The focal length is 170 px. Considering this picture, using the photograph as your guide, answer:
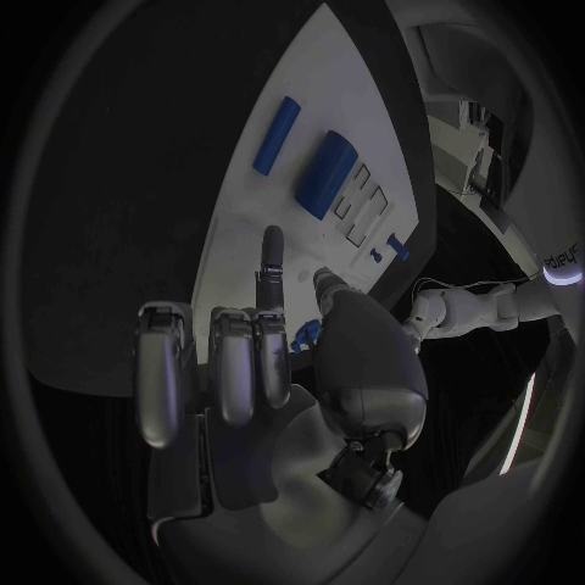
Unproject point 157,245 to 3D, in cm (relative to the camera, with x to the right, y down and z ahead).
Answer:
(-11.8, -3.4, 11.8)

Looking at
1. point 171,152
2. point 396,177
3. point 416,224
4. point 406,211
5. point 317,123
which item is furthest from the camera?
point 416,224

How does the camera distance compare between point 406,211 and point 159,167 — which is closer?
point 159,167

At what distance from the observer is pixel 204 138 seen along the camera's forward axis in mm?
90

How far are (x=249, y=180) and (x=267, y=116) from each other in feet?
0.150

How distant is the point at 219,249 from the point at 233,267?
22mm

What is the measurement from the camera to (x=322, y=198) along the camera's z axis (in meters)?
0.130

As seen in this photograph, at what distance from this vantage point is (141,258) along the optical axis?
116mm

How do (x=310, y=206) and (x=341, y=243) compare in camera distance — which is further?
(x=341, y=243)

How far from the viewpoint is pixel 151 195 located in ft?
0.308

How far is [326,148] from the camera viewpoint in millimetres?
114

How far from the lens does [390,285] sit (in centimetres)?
45.2

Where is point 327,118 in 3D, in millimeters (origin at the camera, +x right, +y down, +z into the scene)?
(35, -127, 115)

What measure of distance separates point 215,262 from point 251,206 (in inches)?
2.19

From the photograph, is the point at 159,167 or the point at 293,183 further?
the point at 293,183

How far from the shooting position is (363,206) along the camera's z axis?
6.99 inches

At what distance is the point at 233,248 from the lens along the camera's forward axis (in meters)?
0.151

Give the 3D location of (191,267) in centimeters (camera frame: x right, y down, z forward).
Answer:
(-9.7, -2.0, 14.7)

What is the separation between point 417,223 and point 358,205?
0.862ft

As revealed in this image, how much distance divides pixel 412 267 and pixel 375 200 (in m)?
0.442

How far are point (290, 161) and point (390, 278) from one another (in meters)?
0.416

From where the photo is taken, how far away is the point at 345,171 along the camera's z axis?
120 millimetres

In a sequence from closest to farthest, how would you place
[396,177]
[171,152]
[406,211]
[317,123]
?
1. [171,152]
2. [317,123]
3. [396,177]
4. [406,211]
